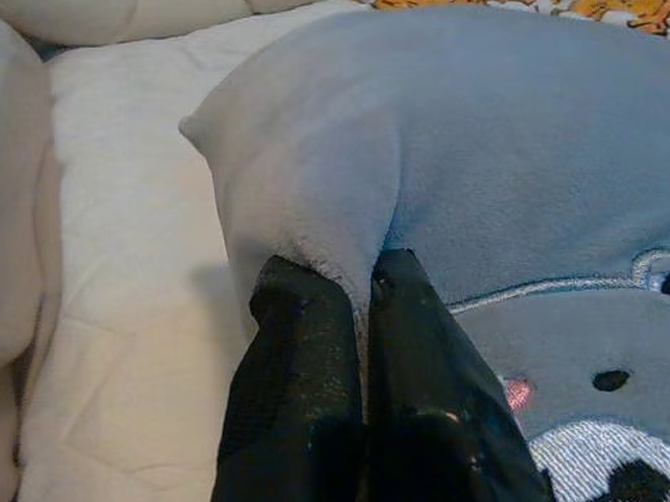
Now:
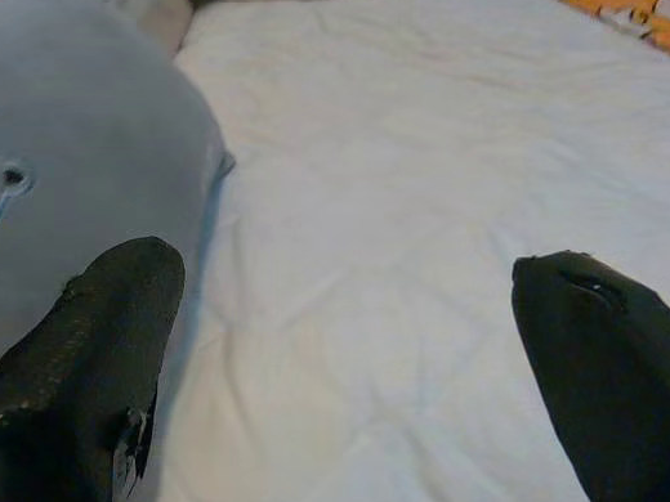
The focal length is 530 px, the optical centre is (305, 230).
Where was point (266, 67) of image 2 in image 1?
[159, 109]
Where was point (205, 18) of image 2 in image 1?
[64, 69]
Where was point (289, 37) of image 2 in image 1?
[167, 77]
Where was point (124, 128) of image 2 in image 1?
moved
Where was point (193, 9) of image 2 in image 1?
[43, 60]
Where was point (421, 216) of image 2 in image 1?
hidden
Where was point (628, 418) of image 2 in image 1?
on the gripper
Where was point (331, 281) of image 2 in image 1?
hidden
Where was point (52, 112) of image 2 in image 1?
moved
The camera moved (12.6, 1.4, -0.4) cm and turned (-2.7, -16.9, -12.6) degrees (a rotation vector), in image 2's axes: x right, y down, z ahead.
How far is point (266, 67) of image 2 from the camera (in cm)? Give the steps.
Match in image 1: (159, 109)
Lens distortion: small
With the camera's turn undone = (159, 109) rotated by (2.7, 16.9, 12.6) degrees = (349, 75)
Parallax in x = 349 - 266 = 83 px
Pixels from centre = 349 - 305 = 44 px
Depth = (focal length * move right - pixels from centre * move ahead) / parallax = (530 * 12.6 - 44 * (-0.4)) / 83 = (6678 - (-17.6)) / 83 = 6695.6 / 83 = 80.7 cm
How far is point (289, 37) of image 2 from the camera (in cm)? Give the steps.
Match in image 1: (167, 77)
Lens distortion: small
With the camera's turn undone = (167, 77) rotated by (2.7, 16.9, 12.6) degrees = (363, 44)
Parallax in x = 363 - 289 = 74 px
Pixels from centre = 363 - 305 = 58 px
Depth = (focal length * move right - pixels from centre * move ahead) / parallax = (530 * 12.6 - 58 * (-0.4)) / 74 = (6678 - (-23.2)) / 74 = 6701.2 / 74 = 90.6 cm
